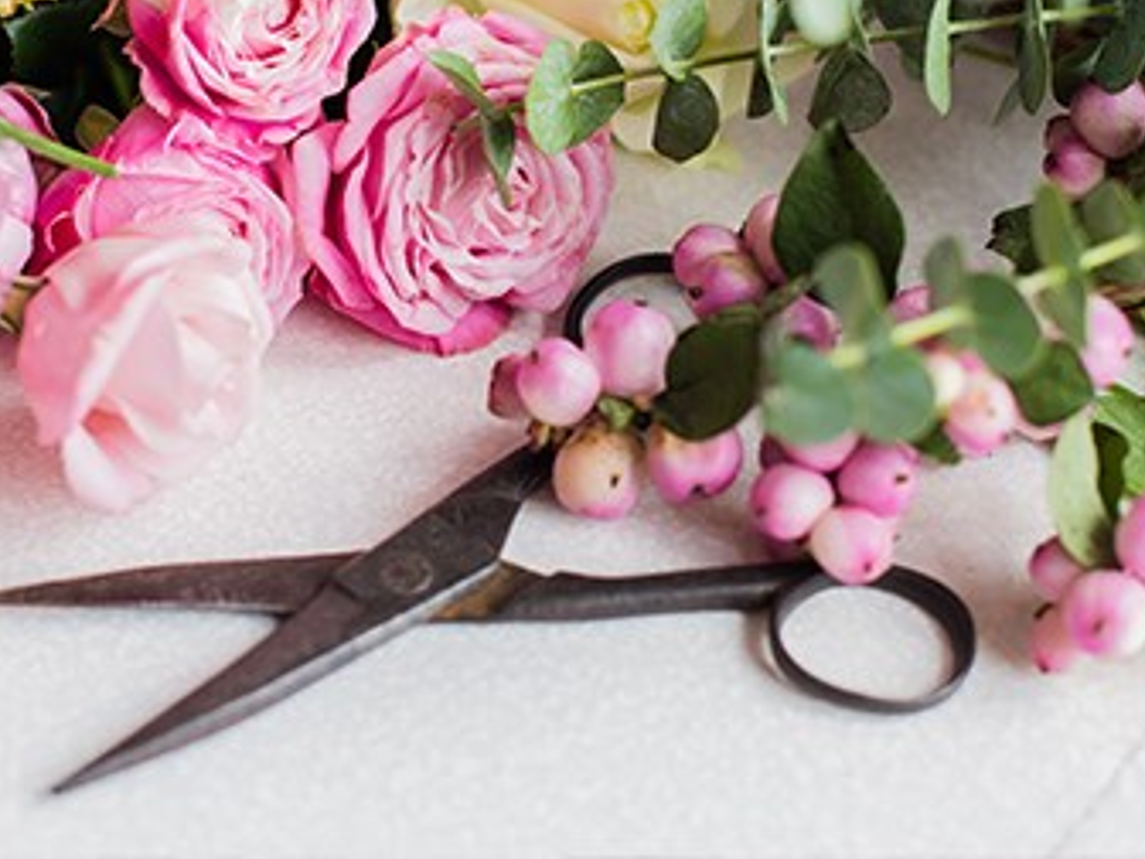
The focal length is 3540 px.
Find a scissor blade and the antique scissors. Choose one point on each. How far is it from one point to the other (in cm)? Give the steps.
Scissor blade: at (349, 611), depth: about 62.5 cm
Antique scissors: at (454, 588), depth: about 62.7 cm
Difference across the image: about 1.9 cm
Depth difference = 62.7 - 62.5 = 0.2 cm
Straight-line distance = sqrt(difference across the image^2 + depth difference^2) = sqrt(1.9^2 + 0.2^2) = 1.9 cm
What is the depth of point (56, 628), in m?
0.632
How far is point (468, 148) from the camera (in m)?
0.686
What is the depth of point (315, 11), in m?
0.682
